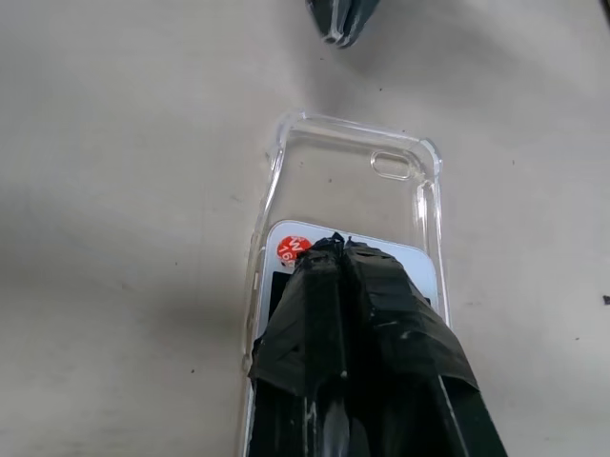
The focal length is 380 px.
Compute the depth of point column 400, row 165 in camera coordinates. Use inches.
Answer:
5.4 inches or so.
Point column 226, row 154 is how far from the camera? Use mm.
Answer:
Roughly 115 millimeters from the viewpoint.
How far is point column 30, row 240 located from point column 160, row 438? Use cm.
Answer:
The distance is about 5.7 centimeters.
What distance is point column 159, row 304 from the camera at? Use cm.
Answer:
About 9.5 centimeters from the camera.
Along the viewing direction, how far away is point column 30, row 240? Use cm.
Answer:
The camera is 9.0 centimeters from point column 30, row 240.
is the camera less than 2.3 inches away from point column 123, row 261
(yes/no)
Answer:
no
